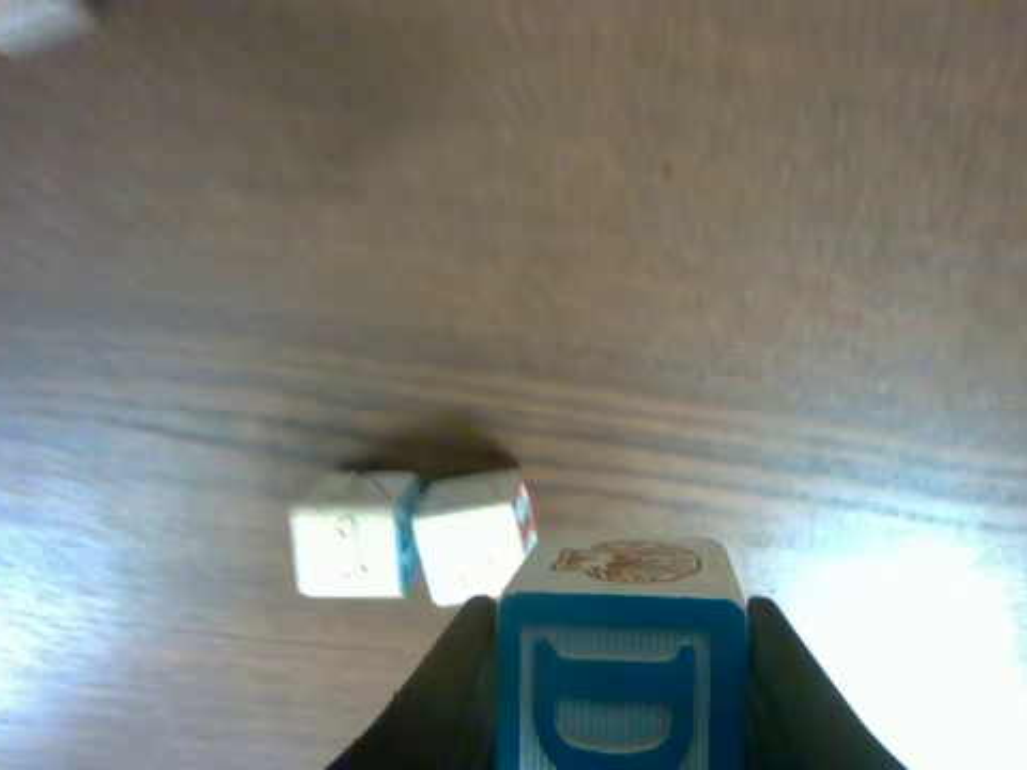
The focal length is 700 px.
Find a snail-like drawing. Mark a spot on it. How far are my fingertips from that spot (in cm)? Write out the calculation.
Where the fingertips would meet: at (617, 638), depth ≈ 9.5 cm
Snail-like drawing: at (627, 559), depth ≈ 9.4 cm
Ahead = object depth − fingertip depth = 9.4 − 9.5 = -0.1 cm
Right of the fingertips ≈ 0.1 cm
Down from the fingertips ≈ -1.1 cm
Distance = √(ahead² + right² + down²) = √((-0.1)² + 0.1² + (-1.1)²) = 1.1 cm
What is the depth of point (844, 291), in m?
0.22
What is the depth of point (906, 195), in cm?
21.5
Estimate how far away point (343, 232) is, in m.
0.21
